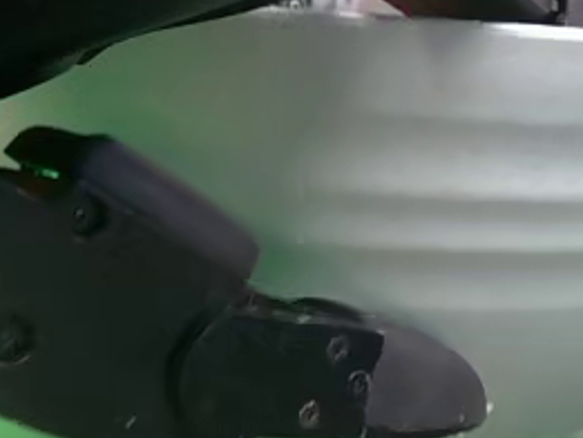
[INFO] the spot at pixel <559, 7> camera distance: 0.149 m
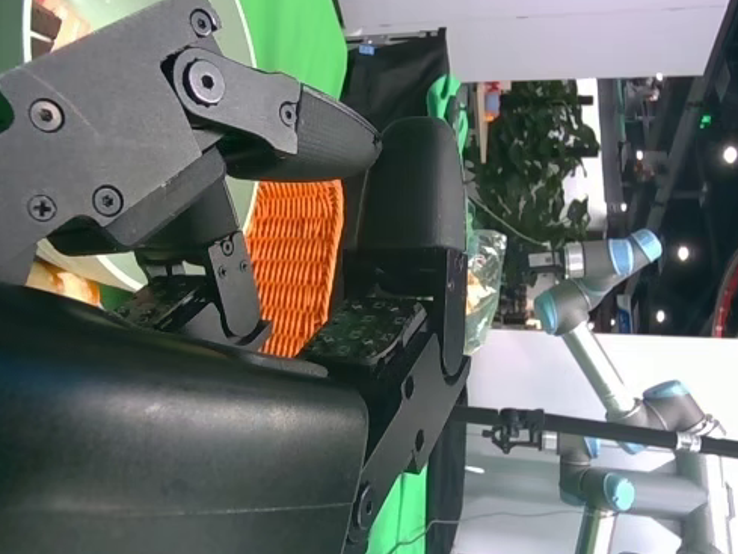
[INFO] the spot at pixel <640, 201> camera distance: 5.196 m
